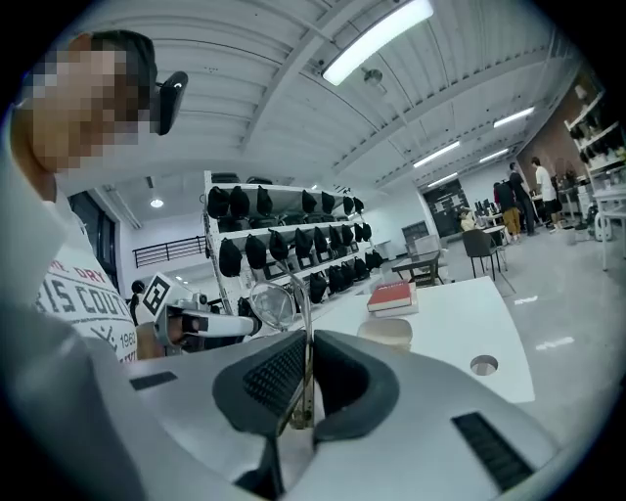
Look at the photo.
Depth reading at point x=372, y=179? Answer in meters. Around 3.96 metres.
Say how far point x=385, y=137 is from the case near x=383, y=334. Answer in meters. Around 2.94 metres.
